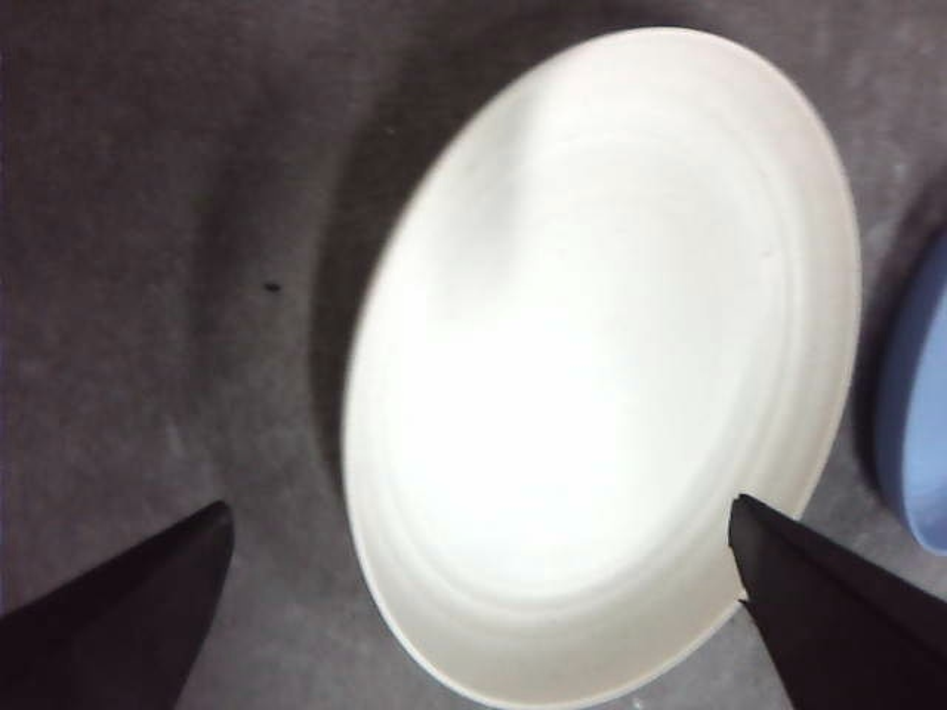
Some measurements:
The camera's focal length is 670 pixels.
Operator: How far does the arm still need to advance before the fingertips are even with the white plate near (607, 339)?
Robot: ~4.2 in
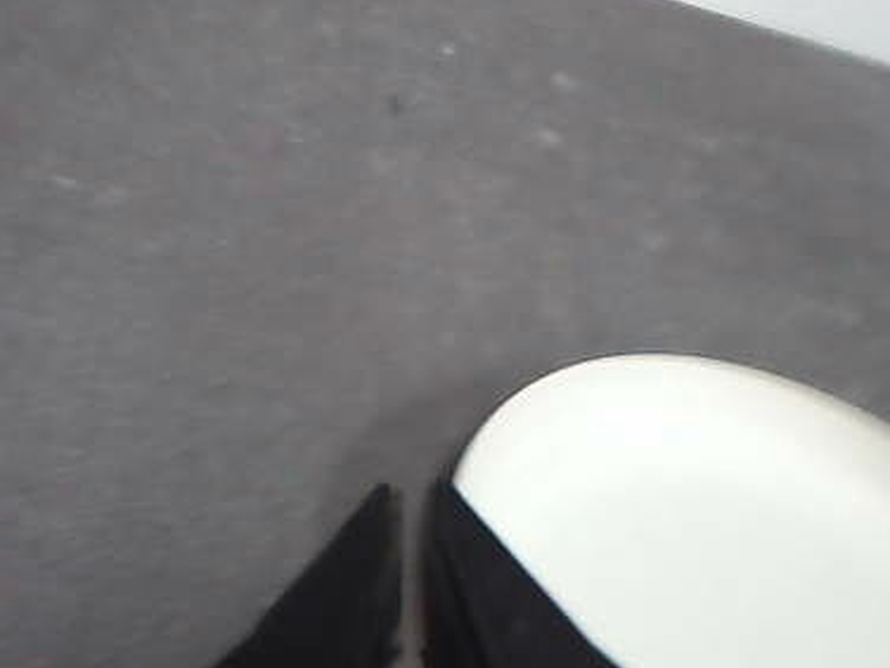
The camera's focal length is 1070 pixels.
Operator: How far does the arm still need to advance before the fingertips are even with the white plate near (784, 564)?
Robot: ~6.5 in
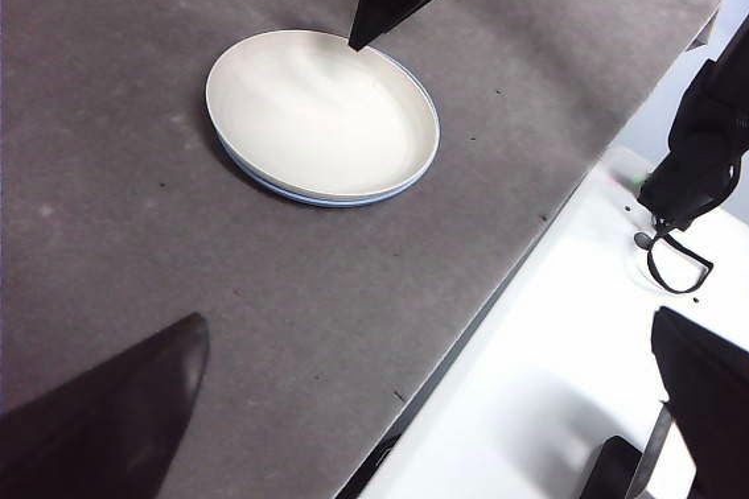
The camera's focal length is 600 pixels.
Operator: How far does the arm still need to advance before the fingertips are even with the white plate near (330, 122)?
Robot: ~17.0 in
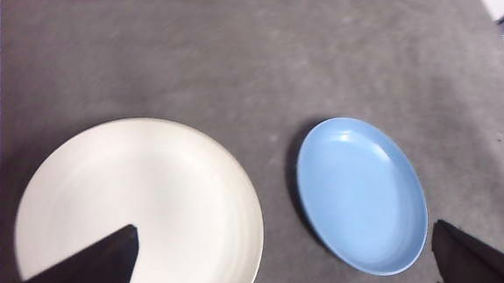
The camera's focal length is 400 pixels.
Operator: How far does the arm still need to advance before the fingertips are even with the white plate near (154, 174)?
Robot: ~9.7 in
